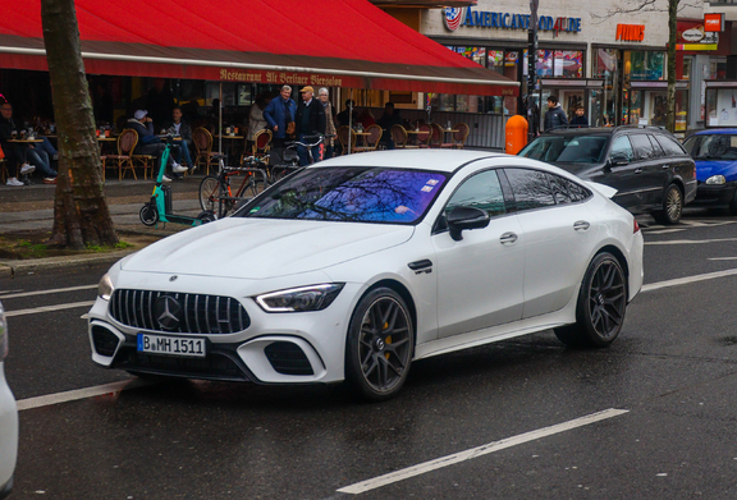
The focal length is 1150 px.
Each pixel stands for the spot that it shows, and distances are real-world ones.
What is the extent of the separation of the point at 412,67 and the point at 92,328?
20617 millimetres

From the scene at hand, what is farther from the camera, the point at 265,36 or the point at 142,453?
the point at 265,36

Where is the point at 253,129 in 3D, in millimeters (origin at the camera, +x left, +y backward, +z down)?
(2580, -25929, -2710)

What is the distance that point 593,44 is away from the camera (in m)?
38.4

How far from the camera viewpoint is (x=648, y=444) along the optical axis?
5.88m

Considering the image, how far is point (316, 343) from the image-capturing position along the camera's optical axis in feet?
20.4

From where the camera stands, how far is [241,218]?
773cm

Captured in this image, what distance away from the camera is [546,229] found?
26.0 ft

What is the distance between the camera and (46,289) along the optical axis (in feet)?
36.8

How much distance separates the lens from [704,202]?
68.1 ft

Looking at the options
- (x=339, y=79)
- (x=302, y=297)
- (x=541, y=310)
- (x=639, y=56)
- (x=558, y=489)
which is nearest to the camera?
(x=558, y=489)

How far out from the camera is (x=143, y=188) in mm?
22272

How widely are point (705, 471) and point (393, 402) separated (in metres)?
1.95

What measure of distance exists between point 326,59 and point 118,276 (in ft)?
61.9

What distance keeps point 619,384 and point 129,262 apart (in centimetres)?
314

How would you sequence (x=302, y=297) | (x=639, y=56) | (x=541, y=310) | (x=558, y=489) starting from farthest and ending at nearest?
(x=639, y=56)
(x=541, y=310)
(x=302, y=297)
(x=558, y=489)

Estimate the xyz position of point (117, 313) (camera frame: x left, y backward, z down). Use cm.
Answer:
(143, -656, 37)

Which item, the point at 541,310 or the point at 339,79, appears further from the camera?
the point at 339,79

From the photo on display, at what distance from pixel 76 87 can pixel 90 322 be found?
713cm

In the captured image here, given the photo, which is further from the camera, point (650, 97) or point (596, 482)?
point (650, 97)

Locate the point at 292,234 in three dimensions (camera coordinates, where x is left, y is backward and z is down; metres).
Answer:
(0.46, -6.92, -0.09)

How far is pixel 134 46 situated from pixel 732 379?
16319 mm

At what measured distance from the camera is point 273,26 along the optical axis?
25.7 m
